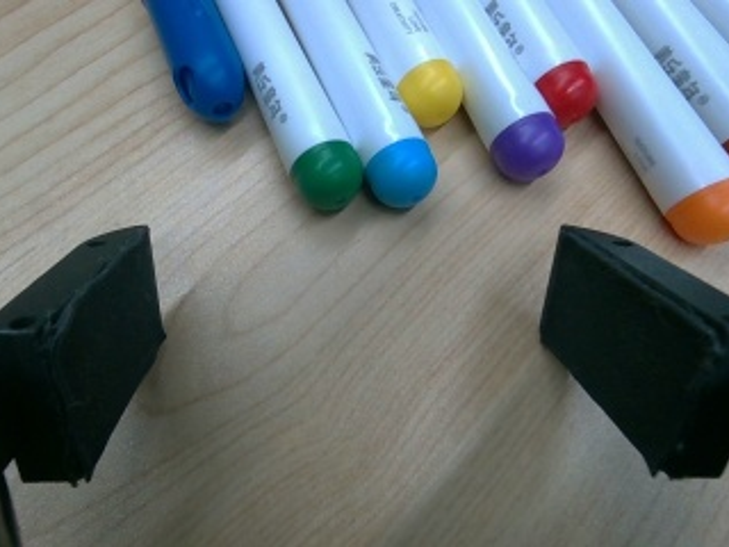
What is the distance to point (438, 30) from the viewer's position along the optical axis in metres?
0.120

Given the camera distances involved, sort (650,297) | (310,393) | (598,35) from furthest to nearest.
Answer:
1. (598,35)
2. (310,393)
3. (650,297)

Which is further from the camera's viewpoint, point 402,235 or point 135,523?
point 402,235

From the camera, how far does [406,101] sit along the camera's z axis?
0.375 ft

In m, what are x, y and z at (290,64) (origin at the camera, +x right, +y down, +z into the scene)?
(-0.017, -0.047, 0.111)

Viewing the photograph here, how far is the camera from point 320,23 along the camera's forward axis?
11.7 centimetres

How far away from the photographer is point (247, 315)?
0.101 metres

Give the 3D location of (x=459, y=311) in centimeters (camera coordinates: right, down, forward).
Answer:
(1.9, 0.8, 10.5)

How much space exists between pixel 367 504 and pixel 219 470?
0.027 metres

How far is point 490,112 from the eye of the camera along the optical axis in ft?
0.372

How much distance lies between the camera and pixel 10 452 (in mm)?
59

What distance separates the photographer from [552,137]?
0.110 metres

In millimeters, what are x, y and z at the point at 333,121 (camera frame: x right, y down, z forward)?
(-7, -33, 106)

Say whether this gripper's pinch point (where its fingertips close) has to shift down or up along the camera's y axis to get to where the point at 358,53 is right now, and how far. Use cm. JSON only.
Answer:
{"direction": "up", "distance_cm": 4.6}

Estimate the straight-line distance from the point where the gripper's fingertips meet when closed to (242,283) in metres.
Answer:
0.023

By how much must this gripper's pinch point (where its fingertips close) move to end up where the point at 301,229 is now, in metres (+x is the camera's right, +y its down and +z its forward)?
(-0.009, -0.005, 0.002)

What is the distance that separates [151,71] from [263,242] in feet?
0.195

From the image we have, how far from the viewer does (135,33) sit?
0.426ft

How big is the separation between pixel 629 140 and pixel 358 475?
0.096 meters

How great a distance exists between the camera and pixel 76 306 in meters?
0.063

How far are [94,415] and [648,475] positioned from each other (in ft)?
0.315

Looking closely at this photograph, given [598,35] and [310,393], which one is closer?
[310,393]

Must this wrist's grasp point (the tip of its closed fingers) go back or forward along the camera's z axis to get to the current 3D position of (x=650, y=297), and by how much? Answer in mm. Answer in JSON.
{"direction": "back", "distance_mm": 35}

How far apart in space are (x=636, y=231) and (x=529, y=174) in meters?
0.028

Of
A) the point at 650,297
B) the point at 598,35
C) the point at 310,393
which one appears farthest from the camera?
the point at 598,35

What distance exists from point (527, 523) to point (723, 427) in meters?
0.037

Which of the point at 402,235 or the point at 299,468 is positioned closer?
the point at 299,468
